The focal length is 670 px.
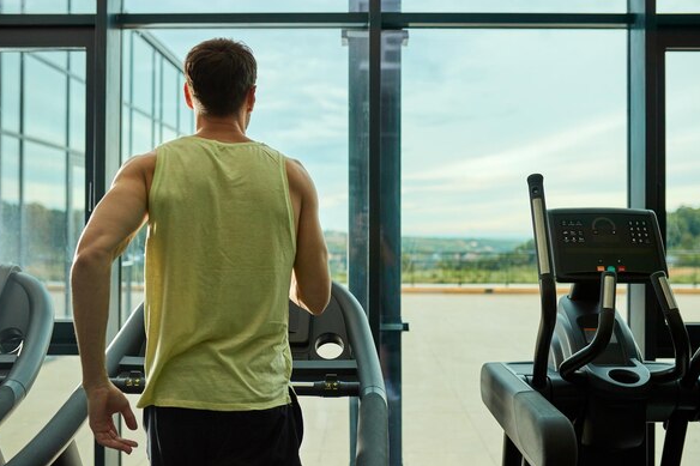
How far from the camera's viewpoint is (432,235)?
295 cm

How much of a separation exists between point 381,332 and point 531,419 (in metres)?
1.08

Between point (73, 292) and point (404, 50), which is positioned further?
point (404, 50)

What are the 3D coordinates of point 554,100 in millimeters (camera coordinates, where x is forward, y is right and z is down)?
(2965, 904, -589)

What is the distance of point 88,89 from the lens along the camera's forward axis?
2.85m

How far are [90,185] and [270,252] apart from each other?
179cm

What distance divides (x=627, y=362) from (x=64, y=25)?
8.30 feet

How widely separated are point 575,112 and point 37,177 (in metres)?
2.41

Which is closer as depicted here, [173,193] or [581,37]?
[173,193]

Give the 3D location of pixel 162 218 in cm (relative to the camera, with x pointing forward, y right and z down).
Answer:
(127, -35, -3)

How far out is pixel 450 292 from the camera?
2999 millimetres

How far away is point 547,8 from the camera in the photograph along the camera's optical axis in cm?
286

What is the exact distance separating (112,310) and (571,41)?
229 cm

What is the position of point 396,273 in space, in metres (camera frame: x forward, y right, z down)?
(2.88, 0.20, 0.17)

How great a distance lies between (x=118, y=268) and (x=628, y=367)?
6.60ft

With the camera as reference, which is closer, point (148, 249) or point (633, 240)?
point (148, 249)

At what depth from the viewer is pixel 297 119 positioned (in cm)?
297

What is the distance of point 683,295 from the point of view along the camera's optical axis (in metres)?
2.90

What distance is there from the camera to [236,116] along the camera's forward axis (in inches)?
54.4

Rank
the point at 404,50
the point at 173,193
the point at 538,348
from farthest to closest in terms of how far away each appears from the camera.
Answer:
the point at 404,50, the point at 538,348, the point at 173,193

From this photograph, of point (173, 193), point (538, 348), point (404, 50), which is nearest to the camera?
point (173, 193)

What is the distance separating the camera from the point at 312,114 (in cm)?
296

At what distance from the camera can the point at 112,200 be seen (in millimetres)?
1262
